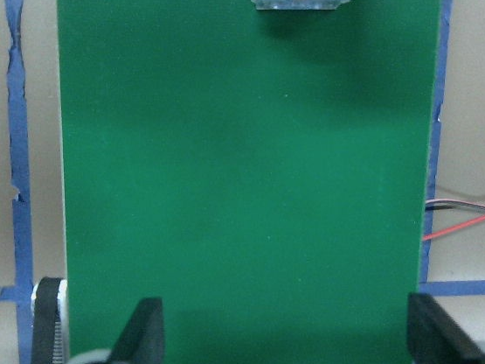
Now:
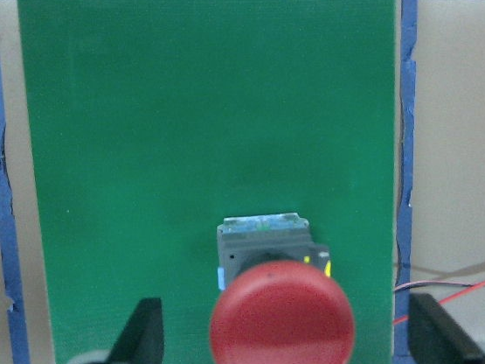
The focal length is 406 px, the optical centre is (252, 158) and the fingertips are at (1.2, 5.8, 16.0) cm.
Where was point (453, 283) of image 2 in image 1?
[478, 206]
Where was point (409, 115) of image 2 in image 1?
[445, 24]
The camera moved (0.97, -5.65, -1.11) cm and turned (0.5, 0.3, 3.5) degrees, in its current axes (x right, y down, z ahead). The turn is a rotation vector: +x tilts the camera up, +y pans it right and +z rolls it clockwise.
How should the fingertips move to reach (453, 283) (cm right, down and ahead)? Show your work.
Match in image 1: (478, 206)
Lens distortion: small
Corrected for the turn = (478, 206) rotated by (-0.5, -0.3, -3.5) degrees = (478, 196)
Parallax in y = 196 − 283 = -87 px
Pixels from centre = 196 − 158 = 38 px
Depth = (focal length × move down − pixels from centre × move ahead) / parallax = (406 × (-5.65) − 38 × (-1.11)) / (-87) = (-2293.9 − (-42.18)) / (-87) = -2251.72 / (-87) = 25.9 cm
Right of the camera = (x − centre x) × depth / focal length = (453 − 252) × 25.9 / 406 = 12.8 cm
Down from the camera = (y − centre y) × depth / focal length = (283 − 158) × 25.9 / 406 = 8.0 cm
From the fingertips = (right, down, depth) − fingertips = (12.8, 8.0, 25.9) − (1.2, 5.8, 16.0) = (11.6, 2.2, 9.9) cm
Would the fingertips close on that exact spot? no
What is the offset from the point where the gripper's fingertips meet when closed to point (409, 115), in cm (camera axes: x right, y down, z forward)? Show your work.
Match in image 1: (445, 24)
Lens distortion: small
Corrected for the turn = (445, 24) rotated by (-0.5, -0.3, -3.5) degrees = (433, 17)
Parallax in y = 17 − 115 = -98 px
Pixels from centre = 17 − 158 = -141 px
Depth = (focal length × move down − pixels from centre × move ahead) / parallax = (406 × (-5.65) − (-141) × (-1.11)) / (-98) = (-2293.9 − 156.51) / (-98) = -2450.41 / (-98) = 25.0 cm
Right of the camera = (x − centre x) × depth / focal length = (409 − 252) × 25.0 / 406 = 9.7 cm
Down from the camera = (y − centre y) × depth / focal length = (115 − 158) × 25.0 / 406 = -2.6 cm
From the fingertips = (right, down, depth) − fingertips = (9.7, -2.6, 25.0) − (1.2, 5.8, 16.0) = (8.5, -8.4, 9.0) cm
Would the fingertips close on that exact spot? no
